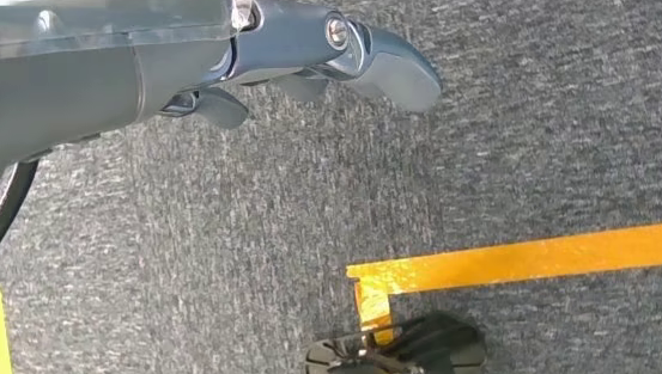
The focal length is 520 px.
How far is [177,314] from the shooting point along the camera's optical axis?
29.42 inches

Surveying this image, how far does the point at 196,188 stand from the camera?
72.5 cm

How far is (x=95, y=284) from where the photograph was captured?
2.652 feet

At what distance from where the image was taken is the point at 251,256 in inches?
27.42

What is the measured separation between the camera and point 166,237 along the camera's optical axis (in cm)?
74.9

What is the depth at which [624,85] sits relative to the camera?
1.735ft

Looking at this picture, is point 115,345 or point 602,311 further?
point 115,345

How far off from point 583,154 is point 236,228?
1.405ft

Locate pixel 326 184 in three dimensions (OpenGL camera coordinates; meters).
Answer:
(-0.007, 0.002, -0.651)

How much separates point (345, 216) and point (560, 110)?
10.42 inches

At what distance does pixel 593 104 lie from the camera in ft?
1.769

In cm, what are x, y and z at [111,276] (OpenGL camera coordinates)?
(-34.6, -14.2, -79.4)

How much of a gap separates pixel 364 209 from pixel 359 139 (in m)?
0.085

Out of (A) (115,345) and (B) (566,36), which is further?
(A) (115,345)

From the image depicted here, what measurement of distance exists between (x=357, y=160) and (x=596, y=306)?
304 mm

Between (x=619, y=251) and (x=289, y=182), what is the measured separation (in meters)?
0.380

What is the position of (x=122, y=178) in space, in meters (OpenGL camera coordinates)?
(-0.317, 0.013, -0.776)

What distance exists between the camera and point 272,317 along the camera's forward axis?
0.688 m

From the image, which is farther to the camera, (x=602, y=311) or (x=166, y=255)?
(x=166, y=255)

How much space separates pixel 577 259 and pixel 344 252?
0.260 metres

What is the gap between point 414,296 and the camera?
0.615 m
